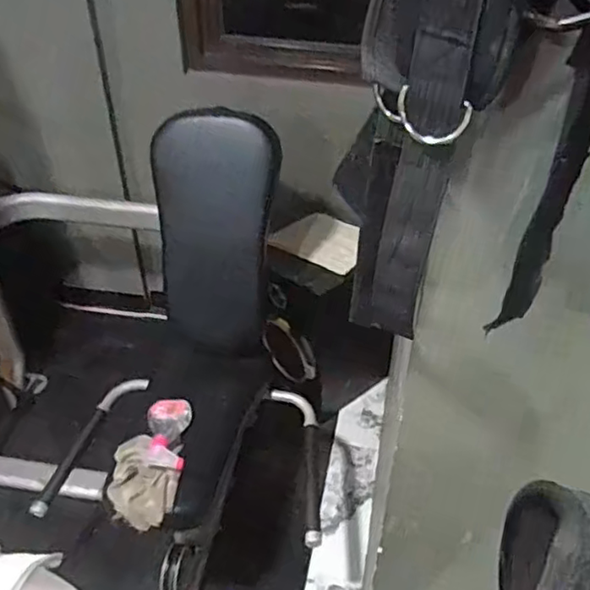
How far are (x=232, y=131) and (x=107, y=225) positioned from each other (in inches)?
35.99

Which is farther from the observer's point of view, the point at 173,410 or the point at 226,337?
the point at 226,337

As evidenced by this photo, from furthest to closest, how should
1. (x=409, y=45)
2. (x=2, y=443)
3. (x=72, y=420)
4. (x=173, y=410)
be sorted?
(x=72, y=420), (x=2, y=443), (x=173, y=410), (x=409, y=45)

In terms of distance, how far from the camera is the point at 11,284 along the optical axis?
2.086 metres

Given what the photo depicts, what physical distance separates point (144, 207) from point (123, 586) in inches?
48.54

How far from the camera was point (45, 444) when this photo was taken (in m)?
2.330

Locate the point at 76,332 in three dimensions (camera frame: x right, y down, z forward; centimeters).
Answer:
(-80.7, 13.8, 233.5)

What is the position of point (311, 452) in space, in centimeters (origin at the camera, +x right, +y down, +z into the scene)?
(4.1, 38.0, 152.0)

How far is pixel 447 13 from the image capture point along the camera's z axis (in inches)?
13.25

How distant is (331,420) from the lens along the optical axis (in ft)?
6.853

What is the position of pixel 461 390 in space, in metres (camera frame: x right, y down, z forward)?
(0.161, 0.092, 0.601)

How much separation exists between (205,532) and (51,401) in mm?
946

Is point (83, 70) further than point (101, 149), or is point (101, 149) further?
point (101, 149)

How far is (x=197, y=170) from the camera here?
150.6 centimetres

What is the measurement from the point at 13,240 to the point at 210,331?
2.727 feet

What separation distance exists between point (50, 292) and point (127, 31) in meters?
0.941

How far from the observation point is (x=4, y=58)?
77.63 inches

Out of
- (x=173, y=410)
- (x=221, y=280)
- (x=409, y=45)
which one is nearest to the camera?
(x=409, y=45)

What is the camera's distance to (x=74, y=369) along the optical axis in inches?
92.98

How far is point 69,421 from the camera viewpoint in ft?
7.791

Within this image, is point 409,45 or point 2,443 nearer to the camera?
point 409,45

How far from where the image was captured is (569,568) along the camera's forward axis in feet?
0.885

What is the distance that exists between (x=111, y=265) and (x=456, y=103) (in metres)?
2.117
